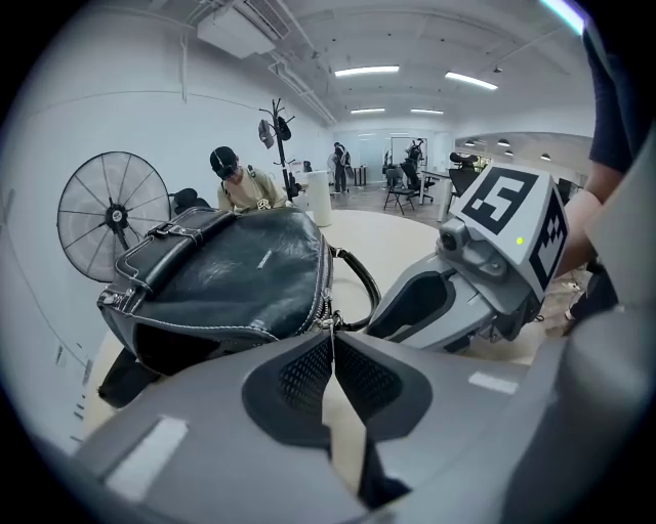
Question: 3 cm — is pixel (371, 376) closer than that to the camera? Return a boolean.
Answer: false

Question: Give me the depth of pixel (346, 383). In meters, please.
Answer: Roughly 0.088 m from the viewpoint.

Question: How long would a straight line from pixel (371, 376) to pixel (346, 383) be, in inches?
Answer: 1.3 in

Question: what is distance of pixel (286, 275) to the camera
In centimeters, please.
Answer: The depth is 16.2 cm.

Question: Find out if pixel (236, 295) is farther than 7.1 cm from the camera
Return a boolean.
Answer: true

